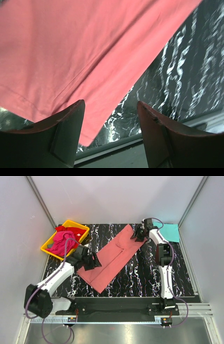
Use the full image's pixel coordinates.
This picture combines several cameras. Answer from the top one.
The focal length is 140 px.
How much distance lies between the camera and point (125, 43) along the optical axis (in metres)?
0.27

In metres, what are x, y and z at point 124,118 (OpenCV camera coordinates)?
(0.029, 0.081, 0.338)

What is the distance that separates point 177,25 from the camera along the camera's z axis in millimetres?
319

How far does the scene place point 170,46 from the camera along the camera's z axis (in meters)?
0.34

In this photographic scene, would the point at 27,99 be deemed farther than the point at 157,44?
No

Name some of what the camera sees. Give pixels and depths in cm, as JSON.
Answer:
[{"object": "stitched hem", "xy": [21, 100], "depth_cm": 21.5}]

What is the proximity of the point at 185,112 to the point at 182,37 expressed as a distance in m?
0.26

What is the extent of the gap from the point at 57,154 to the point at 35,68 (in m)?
0.17

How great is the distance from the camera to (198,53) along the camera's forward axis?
400mm

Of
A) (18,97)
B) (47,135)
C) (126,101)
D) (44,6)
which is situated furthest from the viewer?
(126,101)

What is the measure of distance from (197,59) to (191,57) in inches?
1.35

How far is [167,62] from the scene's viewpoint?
0.35m

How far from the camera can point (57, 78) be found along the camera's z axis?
23.3 cm

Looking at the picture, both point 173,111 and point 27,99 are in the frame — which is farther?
point 173,111

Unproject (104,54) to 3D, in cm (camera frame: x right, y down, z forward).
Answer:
(-1.5, -5.8, 25.9)

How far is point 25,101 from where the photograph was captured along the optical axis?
0.22 metres

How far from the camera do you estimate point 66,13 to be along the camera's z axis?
0.21m

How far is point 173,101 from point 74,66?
32.3 cm
